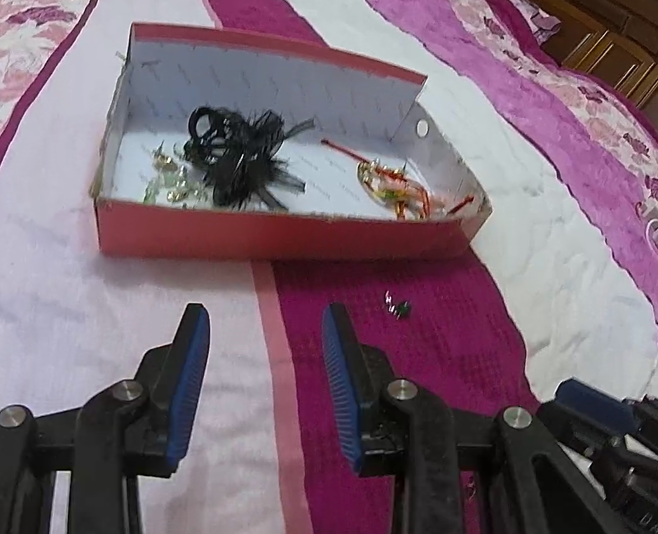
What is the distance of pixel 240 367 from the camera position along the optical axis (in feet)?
0.630

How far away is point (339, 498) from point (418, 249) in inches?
6.84

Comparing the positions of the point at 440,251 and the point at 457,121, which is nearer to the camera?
the point at 440,251

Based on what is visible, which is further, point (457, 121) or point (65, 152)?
point (457, 121)

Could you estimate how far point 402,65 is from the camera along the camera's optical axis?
1.912 ft

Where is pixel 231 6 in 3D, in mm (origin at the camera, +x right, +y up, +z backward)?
(-159, 462, -564)

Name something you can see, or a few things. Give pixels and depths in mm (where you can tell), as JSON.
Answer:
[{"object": "small green earring", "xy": [397, 307], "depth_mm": 251}, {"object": "wooden headboard", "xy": [650, 39]}, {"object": "red cardboard box", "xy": [269, 239], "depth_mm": 220}]

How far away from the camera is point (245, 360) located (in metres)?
0.196

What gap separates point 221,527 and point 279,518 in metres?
0.027

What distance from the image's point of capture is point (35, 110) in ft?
0.798

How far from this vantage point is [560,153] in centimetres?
57.3

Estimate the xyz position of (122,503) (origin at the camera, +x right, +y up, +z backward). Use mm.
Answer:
(-31, -40, -48)

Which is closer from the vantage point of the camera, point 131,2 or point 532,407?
point 532,407

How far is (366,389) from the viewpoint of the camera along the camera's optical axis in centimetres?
8.5

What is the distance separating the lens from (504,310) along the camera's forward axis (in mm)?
282

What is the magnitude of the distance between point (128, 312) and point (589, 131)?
103.0cm

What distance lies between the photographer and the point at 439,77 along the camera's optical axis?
603mm

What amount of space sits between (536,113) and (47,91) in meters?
0.829
